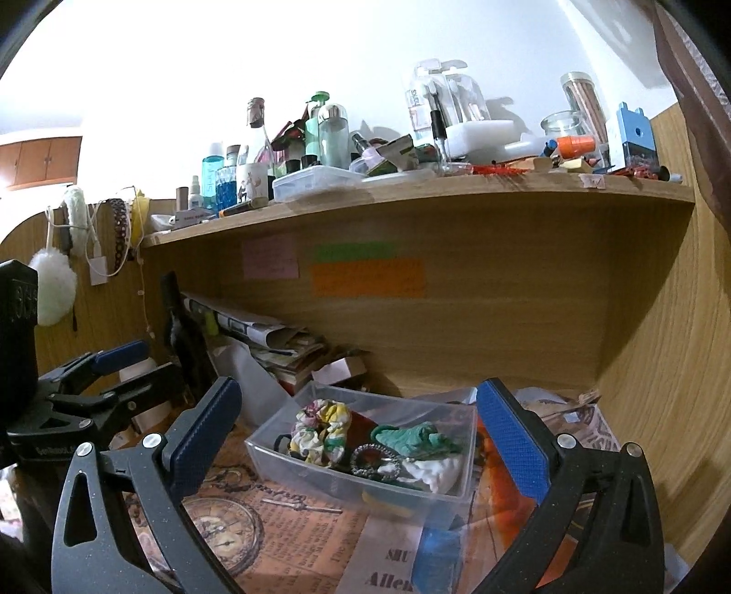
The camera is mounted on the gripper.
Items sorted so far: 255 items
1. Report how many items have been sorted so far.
So far, 255 items have been sorted.
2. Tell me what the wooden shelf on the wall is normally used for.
A shelf is normally used for storing or displaying things off the table.
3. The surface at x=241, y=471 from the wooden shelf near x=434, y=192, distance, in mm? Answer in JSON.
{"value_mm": 414}
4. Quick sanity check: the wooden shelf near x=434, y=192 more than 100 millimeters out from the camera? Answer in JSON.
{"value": true}
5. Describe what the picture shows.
A robot gripper reaches toward a clear plastic bin of fabric items on a newspaper-print table covering, beneath a curved wooden shelf crowded with bottles and other small items.
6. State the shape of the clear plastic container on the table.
The clear plastic container is rectangular.
